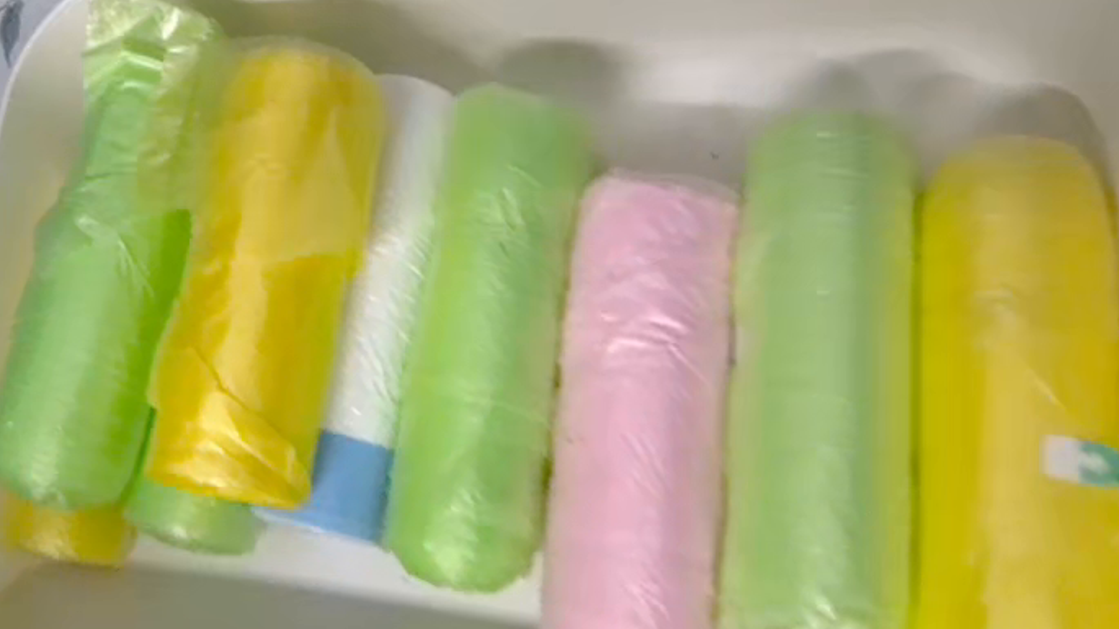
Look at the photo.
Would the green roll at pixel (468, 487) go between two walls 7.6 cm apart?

yep

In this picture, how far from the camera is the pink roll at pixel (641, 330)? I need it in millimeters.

321 mm or so.

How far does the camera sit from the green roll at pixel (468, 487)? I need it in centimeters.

The depth is 31.9 cm.

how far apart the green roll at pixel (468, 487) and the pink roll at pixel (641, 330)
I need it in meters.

That's roughly 0.066 m.

